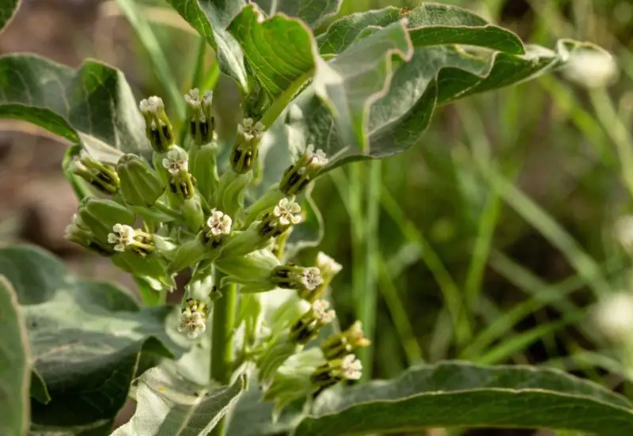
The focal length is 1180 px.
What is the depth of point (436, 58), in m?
0.231
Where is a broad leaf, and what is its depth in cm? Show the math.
Location: (422, 74)
Edges: (289, 124), (571, 41)
Size in pixels = sqrt((571 - 289)^2 + (124 - 41)^2) = 294 px
True size ≈ 5.4 cm
Depth = focal length * true size / size in pixels = 1180 * 5.4 / 294 = 21.7 cm
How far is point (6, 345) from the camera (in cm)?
16.2
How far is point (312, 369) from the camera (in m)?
0.232
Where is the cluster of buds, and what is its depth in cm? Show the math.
Location: (221, 243)
Edges: (140, 103), (349, 378)
Size in pixels = sqrt((349 - 140)^2 + (378 - 103)^2) = 345 px
True size ≈ 6.3 cm
Depth = focal length * true size / size in pixels = 1180 * 6.3 / 345 = 21.5 cm
